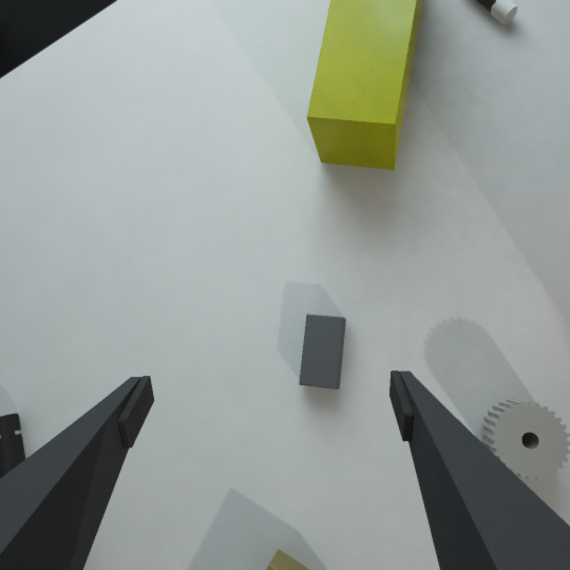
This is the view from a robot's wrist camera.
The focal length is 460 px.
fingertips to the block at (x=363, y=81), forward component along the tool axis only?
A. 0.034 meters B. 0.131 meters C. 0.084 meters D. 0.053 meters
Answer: B. 0.131 meters
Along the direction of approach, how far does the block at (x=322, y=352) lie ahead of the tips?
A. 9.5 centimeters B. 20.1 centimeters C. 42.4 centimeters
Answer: A. 9.5 centimeters
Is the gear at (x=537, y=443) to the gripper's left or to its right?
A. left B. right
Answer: B. right
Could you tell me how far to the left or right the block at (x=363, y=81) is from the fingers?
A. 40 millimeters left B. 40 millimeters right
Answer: B. 40 millimeters right
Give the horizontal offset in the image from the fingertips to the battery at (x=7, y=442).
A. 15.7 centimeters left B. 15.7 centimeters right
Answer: A. 15.7 centimeters left
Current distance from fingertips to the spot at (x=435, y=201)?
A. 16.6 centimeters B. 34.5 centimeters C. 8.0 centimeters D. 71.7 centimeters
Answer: A. 16.6 centimeters
